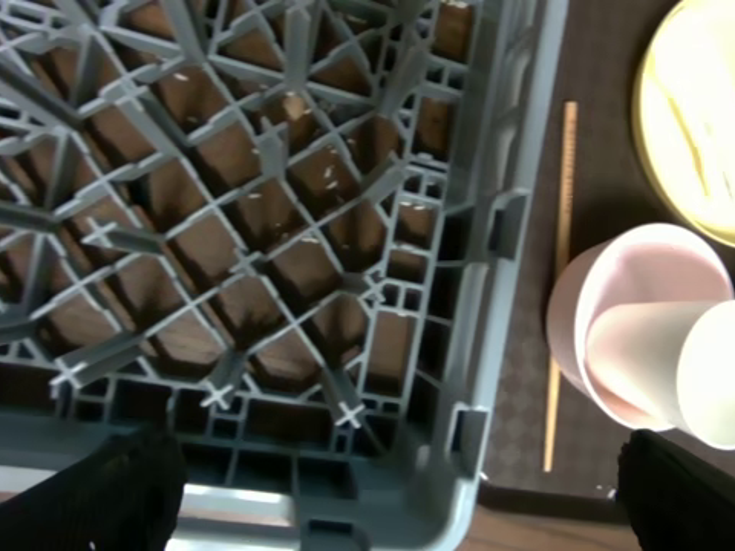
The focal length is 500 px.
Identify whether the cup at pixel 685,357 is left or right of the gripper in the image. right
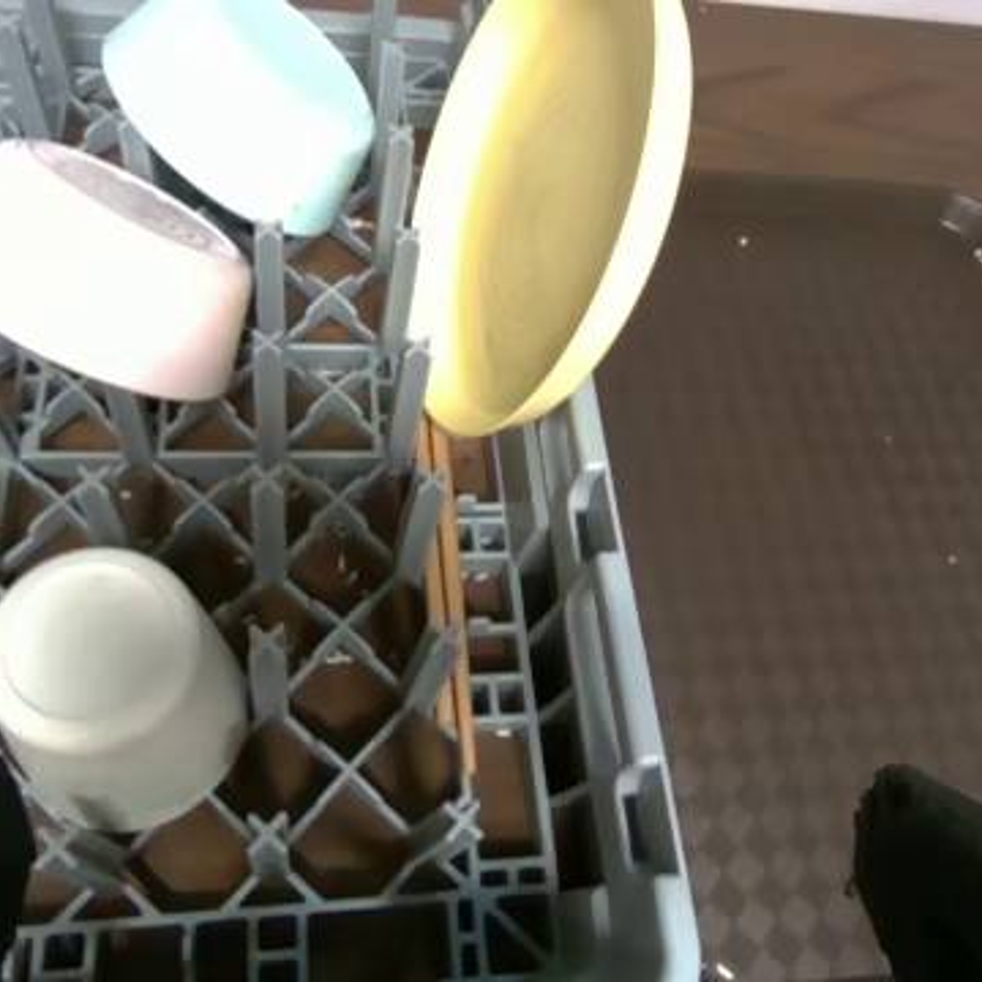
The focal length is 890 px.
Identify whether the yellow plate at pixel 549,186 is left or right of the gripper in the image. right
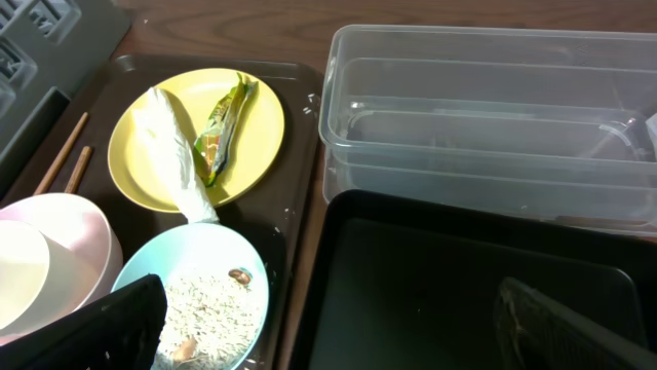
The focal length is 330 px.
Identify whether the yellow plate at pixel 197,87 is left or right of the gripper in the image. left
